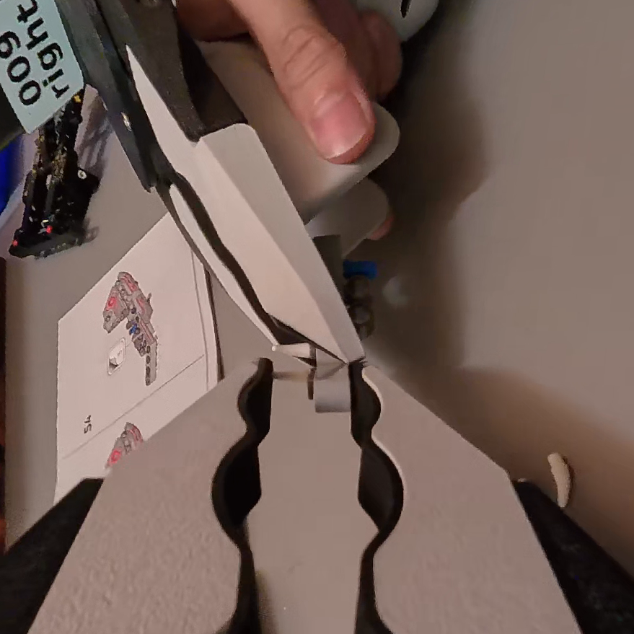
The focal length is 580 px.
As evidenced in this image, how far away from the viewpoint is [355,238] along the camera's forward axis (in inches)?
7.56

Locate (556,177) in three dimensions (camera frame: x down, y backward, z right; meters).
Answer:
(-0.036, -0.177, 0.067)

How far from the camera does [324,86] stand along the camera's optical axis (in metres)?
0.162

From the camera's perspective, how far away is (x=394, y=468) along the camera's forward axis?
0.095 metres

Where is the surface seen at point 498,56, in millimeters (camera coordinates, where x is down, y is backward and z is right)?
(-80, -210, 58)

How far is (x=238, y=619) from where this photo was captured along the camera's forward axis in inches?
2.61

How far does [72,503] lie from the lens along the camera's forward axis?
0.086m

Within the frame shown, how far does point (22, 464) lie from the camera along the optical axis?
32.6 cm

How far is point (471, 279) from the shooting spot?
0.593ft

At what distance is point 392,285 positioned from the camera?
0.655ft

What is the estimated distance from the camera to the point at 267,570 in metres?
0.183
